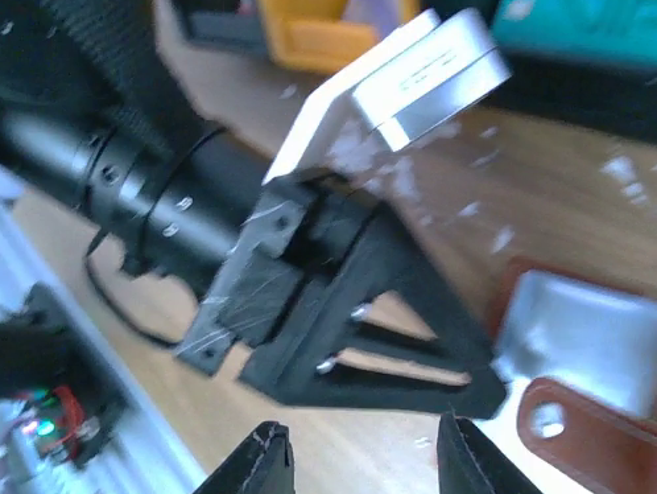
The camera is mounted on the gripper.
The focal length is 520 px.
Q: Robot self-check: advance 15cm in gripper direction; still short of the teal credit card at (594, 7)?
A) No
B) Yes
A: B
Q: how far left right up down to get on the teal credit card at (594, 7)
A) left by 10.3cm, then down by 7.6cm
B) left by 10.3cm, then up by 7.6cm
C) right by 10.3cm, then up by 7.6cm
D) right by 10.3cm, then down by 7.6cm
A: C
